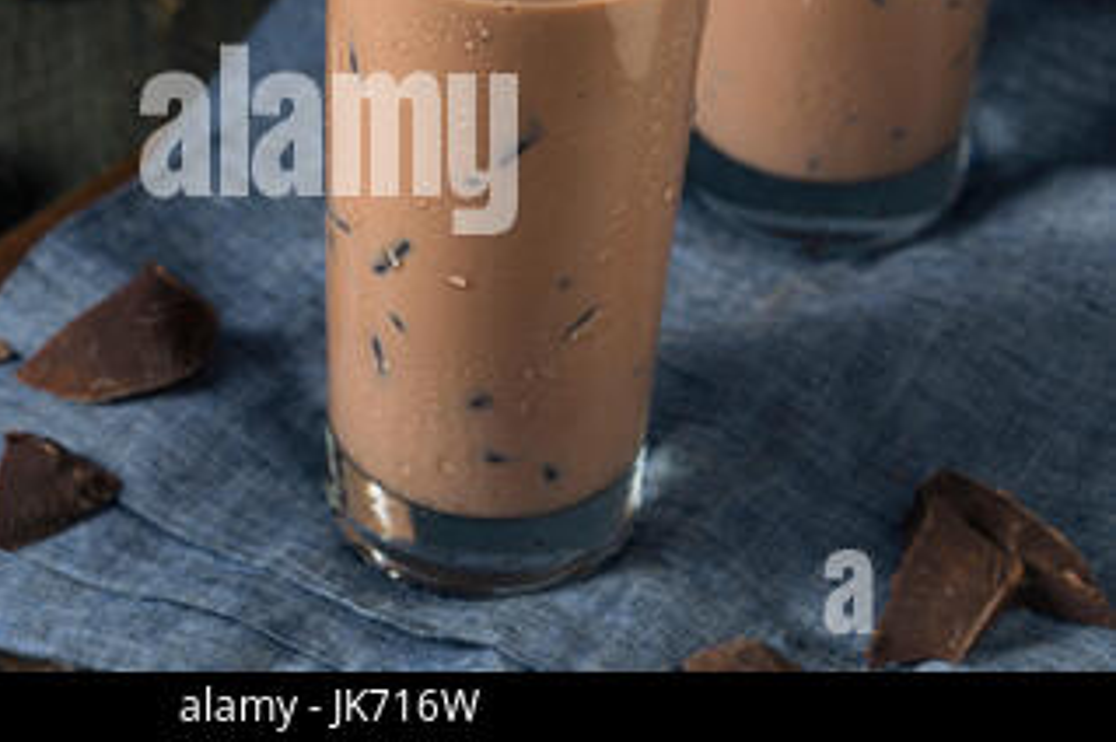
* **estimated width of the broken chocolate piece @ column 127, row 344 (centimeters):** 2.1
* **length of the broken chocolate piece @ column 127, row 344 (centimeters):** 3.9
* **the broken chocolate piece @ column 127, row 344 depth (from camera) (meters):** 0.656
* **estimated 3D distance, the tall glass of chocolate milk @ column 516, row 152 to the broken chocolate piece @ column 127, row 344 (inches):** 5.0
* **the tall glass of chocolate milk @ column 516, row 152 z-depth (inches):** 22.0
